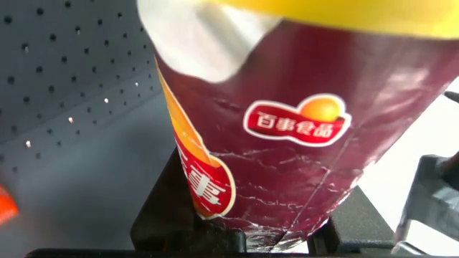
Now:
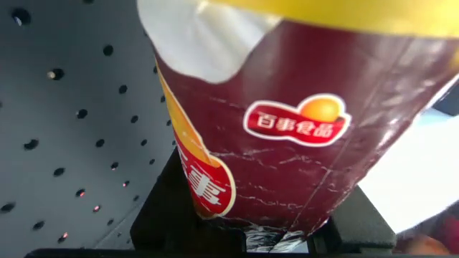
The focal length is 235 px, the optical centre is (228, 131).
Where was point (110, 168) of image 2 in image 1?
[83, 50]
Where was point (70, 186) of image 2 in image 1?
[59, 51]
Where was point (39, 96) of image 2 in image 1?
out of view
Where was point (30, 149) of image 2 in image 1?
[40, 14]
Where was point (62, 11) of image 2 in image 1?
out of view
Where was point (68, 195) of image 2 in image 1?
[57, 57]
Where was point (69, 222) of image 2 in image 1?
[56, 77]
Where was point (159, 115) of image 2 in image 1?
[117, 26]
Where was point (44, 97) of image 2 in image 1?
out of view
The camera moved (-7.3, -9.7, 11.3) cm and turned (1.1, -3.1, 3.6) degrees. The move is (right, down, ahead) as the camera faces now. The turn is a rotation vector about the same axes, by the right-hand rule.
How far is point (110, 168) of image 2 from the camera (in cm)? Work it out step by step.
Match in image 1: (83, 50)
Lens distortion: small
Without the rotation = (83, 50) rotated by (-1.1, 3.1, -3.6) degrees = (96, 66)
Shift in y = 66 - 168 = -102 px
Pixels from centre = 66 - 131 = -65 px
Depth = (focal length * move down - pixels from centre * move ahead) / shift = (235 * (-9.7) - (-65) * 11.3) / (-102) = (-2279.5 - (-734.5)) / (-102) = -1545 / (-102) = 15.1 cm
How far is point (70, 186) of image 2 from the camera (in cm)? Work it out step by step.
Match in image 1: (59, 51)
Lens distortion: small
Without the rotation = (59, 51) rotated by (-1.1, 3.1, -3.6) degrees = (74, 69)
Shift in y = 69 - 186 = -117 px
Pixels from centre = 69 - 131 = -62 px
Depth = (focal length * move down - pixels from centre * move ahead) / shift = (235 * (-9.7) - (-62) * 11.3) / (-117) = (-2279.5 - (-700.6)) / (-117) = -1578.9 / (-117) = 13.5 cm
